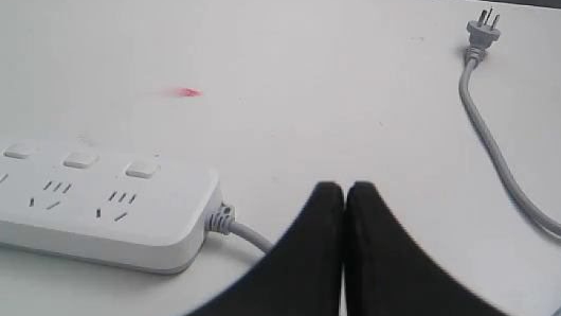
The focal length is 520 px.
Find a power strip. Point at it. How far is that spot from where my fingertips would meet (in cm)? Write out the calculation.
Where the fingertips would meet: pixel (344, 247), depth ~ 12.0 cm
Power strip: pixel (132, 211), depth ~ 29.9 cm
Forward = object depth - fingertip depth = 29.9 - 12.0 = 17.9 cm
Right of the fingertips ~ -11.8 cm
Down from the fingertips ~ 3.0 cm
Straight-line distance = sqrt(forward**2 + right**2 + down**2) = sqrt(17.9**2 + (-11.8)**2 + 3.0**2) = 21.6 cm
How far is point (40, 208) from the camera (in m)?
0.299
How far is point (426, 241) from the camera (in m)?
0.337
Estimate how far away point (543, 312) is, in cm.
30.0
